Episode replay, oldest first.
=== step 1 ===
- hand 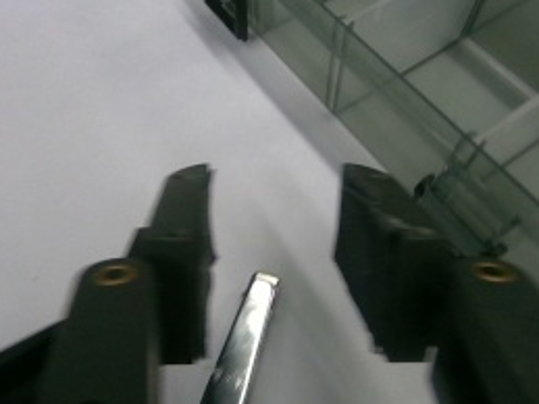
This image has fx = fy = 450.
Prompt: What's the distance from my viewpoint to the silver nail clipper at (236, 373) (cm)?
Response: Around 12.1 centimetres

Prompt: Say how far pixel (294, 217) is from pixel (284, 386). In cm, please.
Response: Around 5.1 centimetres

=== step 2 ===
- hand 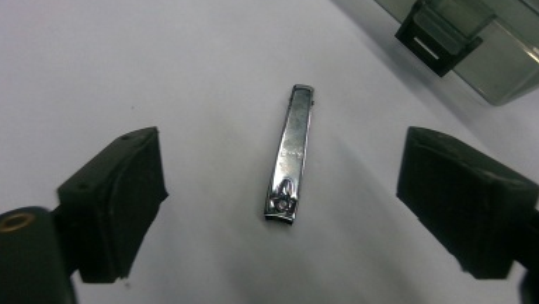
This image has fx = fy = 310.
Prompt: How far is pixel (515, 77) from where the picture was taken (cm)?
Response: Around 10.9 centimetres

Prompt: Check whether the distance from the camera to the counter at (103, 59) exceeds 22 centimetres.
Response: Nope

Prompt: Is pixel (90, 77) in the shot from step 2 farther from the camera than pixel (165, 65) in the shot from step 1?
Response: Nope

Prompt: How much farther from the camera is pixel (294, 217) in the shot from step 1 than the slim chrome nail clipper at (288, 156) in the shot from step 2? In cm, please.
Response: 2.7 centimetres

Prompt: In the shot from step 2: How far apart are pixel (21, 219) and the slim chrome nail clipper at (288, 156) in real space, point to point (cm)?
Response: Around 8.4 centimetres

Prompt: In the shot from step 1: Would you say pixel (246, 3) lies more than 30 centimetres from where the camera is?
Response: Nope

